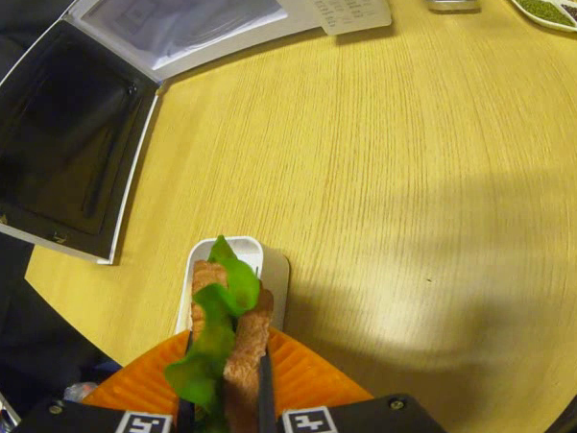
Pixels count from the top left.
viewer distance to the surface at 286,128 (inches): 11
the surface at 347,361 observed depth (inches): 8
the surface at 347,232/the surface at 99,97 farther from lens: surface at 99,97
straight-line distance the surface at 99,97 to the surface at 286,128 (inches): 10
